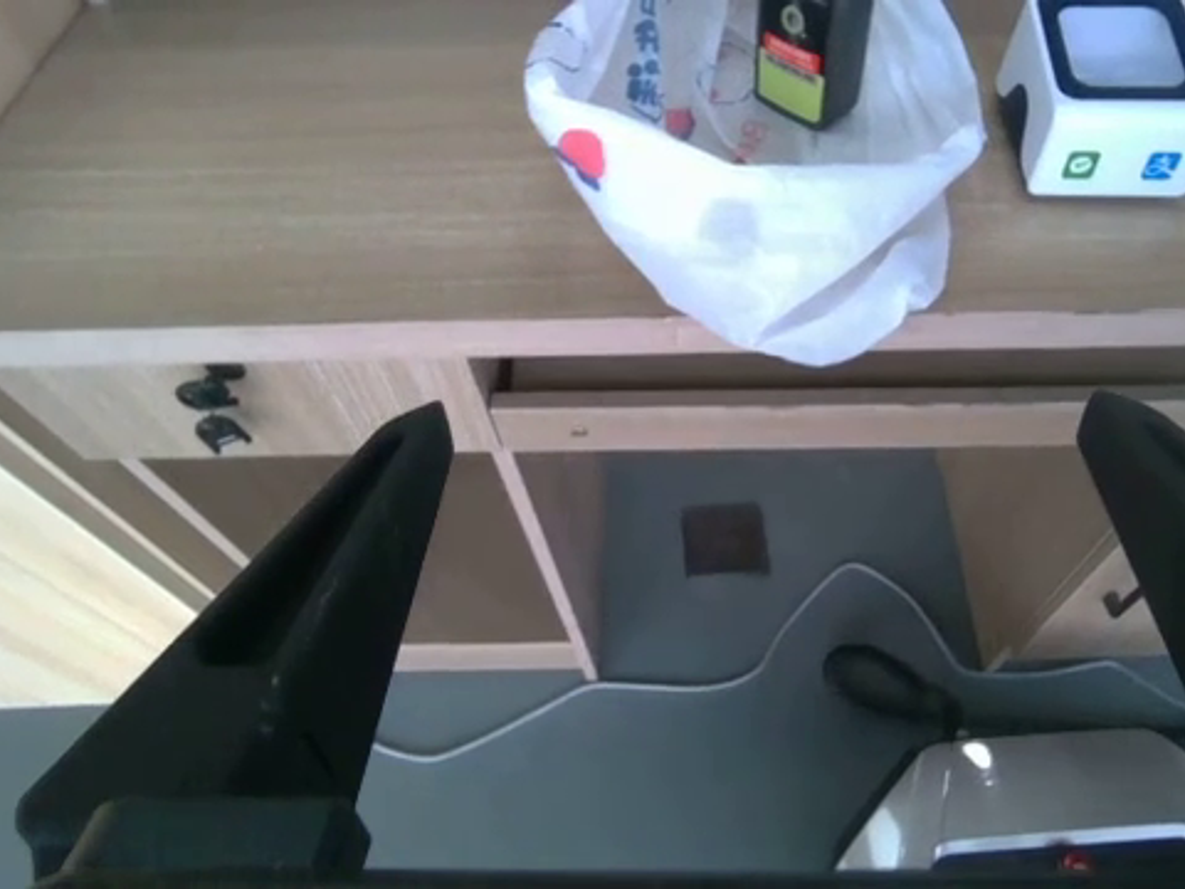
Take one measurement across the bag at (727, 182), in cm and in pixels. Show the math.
Real span ~ 19.5 cm
Opposite edges: (573, 182), (949, 182)
Span in pixels = 949 - 573 = 376 px
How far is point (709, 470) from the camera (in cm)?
120.5
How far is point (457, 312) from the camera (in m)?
0.432
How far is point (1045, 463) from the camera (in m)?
0.835
